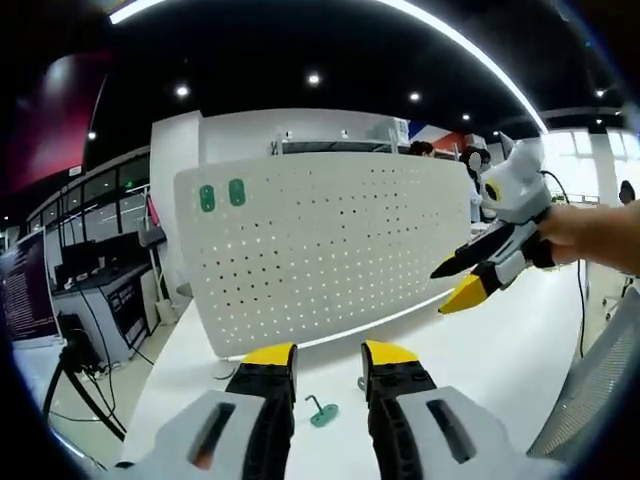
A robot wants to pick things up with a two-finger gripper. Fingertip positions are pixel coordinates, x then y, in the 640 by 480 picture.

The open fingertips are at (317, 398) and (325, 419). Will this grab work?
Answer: Yes

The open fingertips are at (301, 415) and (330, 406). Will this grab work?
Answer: Yes

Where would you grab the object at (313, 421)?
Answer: [[302, 401], [334, 415]]

